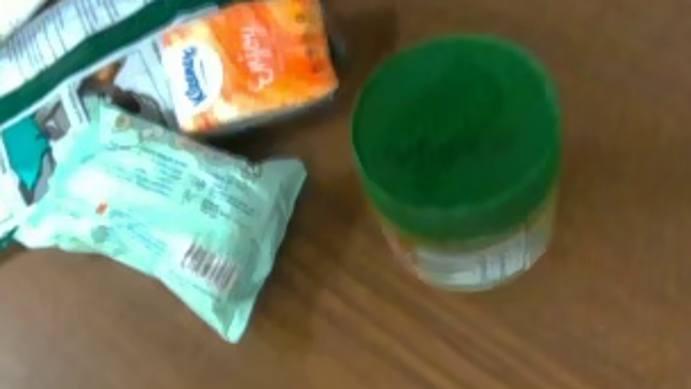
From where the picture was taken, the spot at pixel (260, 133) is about fourteen inches away.
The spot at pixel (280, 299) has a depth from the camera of thirteen inches.
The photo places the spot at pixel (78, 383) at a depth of thirteen inches.
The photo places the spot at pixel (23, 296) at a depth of fourteen inches.
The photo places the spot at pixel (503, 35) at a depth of fourteen inches.
